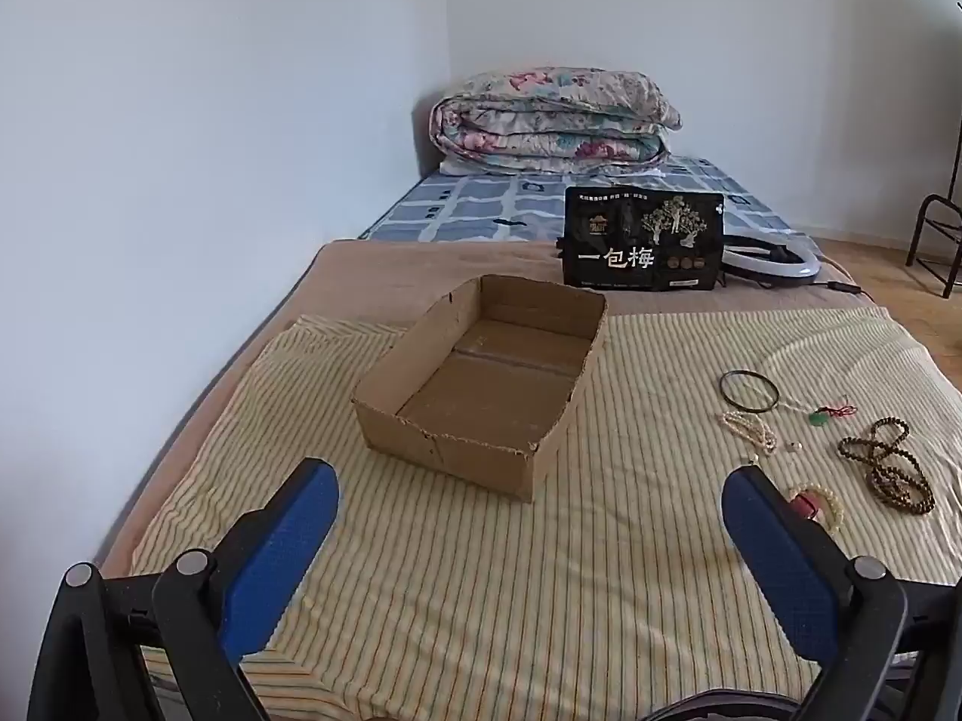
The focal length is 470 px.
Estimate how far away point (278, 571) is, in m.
0.07
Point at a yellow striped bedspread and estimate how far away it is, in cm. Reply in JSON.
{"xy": [449, 605], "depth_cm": 27.7}
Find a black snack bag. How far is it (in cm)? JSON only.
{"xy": [626, 237], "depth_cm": 63.9}
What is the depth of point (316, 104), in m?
0.69
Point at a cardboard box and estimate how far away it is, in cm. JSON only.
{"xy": [475, 393], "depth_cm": 46.4}
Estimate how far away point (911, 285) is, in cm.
146.8
